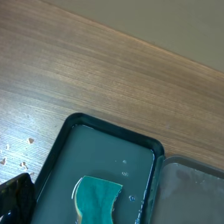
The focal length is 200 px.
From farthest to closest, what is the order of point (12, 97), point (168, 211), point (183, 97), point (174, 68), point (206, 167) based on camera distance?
1. point (174, 68)
2. point (183, 97)
3. point (12, 97)
4. point (206, 167)
5. point (168, 211)

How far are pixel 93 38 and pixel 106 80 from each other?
0.421ft

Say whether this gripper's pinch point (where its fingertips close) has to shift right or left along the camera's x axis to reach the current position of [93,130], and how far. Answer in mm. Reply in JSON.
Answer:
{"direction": "left", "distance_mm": 45}

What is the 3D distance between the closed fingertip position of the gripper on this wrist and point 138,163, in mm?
295

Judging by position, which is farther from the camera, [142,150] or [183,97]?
[183,97]

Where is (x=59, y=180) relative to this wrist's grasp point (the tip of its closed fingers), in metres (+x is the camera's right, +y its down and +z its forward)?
(-0.098, 0.083, 0.259)

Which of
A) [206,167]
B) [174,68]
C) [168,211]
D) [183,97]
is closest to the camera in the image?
[168,211]

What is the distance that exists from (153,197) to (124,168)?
0.072 m

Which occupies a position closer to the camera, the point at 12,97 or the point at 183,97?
the point at 12,97

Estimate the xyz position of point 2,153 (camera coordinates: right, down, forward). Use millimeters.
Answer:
(-187, 71, 369)

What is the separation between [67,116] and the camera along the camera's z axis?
0.411 meters

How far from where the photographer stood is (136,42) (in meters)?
0.521

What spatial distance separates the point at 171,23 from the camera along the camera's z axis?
459 millimetres

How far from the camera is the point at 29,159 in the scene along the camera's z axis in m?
0.368

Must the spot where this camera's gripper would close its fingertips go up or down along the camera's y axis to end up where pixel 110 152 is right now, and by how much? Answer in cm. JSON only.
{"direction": "down", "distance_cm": 4.2}

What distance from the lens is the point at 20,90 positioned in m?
0.427

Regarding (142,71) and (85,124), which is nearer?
(85,124)

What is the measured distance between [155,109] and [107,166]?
6.33 inches

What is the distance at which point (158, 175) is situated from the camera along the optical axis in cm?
36.1

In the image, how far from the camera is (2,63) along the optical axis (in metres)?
0.449

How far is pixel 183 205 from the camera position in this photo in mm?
355

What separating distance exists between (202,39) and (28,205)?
494mm

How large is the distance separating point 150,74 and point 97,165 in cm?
24.5

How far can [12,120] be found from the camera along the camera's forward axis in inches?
15.62

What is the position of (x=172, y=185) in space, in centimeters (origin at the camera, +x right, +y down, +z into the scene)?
(11.4, 13.8, 36.8)

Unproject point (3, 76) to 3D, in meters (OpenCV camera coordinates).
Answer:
(-0.218, -0.071, 0.436)

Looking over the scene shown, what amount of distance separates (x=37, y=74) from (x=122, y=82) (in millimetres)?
182
